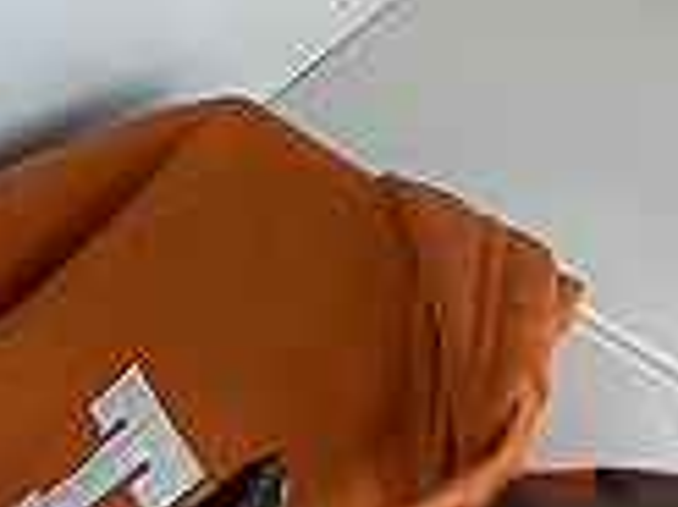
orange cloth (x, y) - (234, 300)
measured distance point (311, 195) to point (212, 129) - 57 mm
